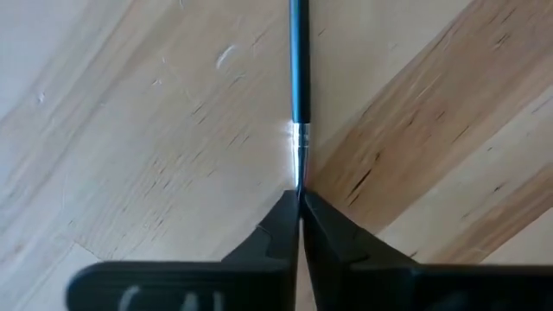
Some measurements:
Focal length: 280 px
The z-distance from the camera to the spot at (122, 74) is 76 millimeters.
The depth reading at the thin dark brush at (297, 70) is 77 millimeters.
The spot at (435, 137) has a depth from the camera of 86 millimeters.
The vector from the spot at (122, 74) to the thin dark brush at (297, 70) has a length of 48 millimeters.
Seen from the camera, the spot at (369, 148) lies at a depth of 86 millimeters.
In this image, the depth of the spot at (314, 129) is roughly 83 millimeters.
